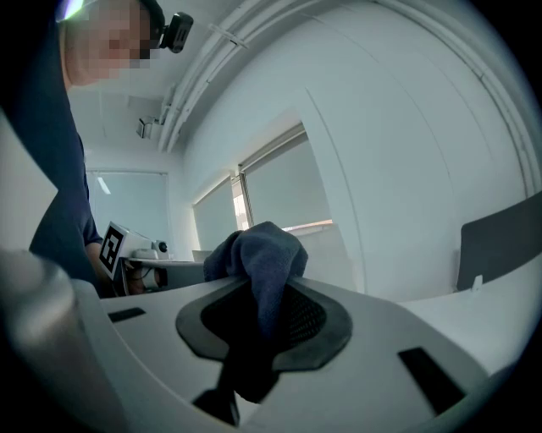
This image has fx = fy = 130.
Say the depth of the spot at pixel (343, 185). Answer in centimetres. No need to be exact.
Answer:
49cm
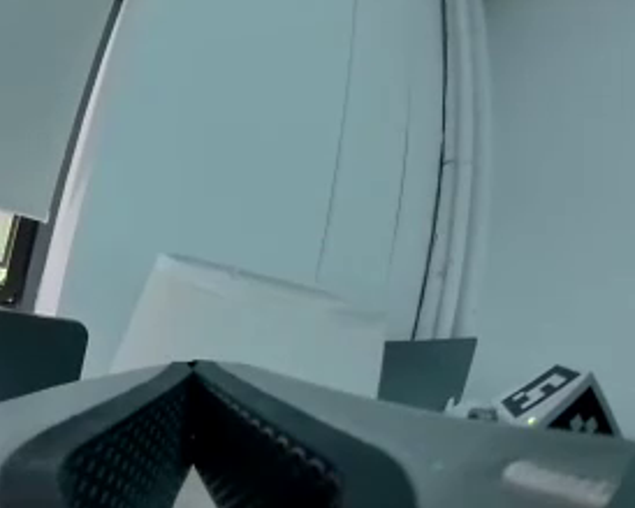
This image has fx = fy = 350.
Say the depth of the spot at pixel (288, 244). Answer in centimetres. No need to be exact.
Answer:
72cm
